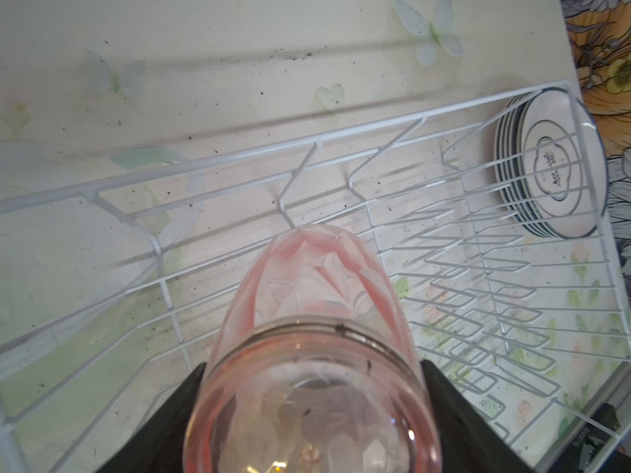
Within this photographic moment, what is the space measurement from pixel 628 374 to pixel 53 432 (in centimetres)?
82.1

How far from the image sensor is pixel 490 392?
1.190ft

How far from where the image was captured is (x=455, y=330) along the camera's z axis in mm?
342

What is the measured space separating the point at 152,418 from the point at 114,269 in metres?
0.179

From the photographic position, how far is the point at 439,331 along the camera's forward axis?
329 millimetres

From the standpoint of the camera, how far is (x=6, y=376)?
184 mm

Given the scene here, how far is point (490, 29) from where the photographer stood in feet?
1.271

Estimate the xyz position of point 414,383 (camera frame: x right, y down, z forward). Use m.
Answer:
(0.023, 0.032, 0.062)

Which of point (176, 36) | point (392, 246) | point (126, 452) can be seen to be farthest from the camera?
point (392, 246)

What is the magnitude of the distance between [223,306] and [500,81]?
47.7 centimetres

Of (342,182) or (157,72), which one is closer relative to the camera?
(157,72)

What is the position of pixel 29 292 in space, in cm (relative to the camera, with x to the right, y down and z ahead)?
(-20.2, 3.7, 18.9)

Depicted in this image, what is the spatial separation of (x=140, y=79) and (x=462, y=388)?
0.467m

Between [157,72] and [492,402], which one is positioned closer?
[157,72]

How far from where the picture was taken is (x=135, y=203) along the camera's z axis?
0.702ft

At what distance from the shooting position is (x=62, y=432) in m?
0.195

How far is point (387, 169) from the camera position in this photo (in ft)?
1.012
